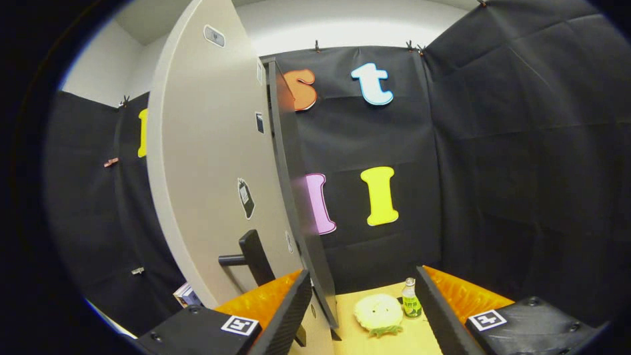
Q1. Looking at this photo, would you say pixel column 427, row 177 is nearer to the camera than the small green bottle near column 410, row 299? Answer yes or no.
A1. No

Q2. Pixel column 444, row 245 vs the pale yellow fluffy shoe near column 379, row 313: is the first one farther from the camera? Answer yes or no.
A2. Yes

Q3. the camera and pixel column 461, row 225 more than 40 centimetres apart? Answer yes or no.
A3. Yes

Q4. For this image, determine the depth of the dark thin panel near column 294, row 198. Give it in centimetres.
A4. Approximately 51.1 centimetres

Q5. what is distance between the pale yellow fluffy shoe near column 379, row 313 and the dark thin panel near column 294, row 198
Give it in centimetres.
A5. Approximately 50.6 centimetres

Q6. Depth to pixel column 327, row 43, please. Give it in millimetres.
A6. Approximately 1033 millimetres

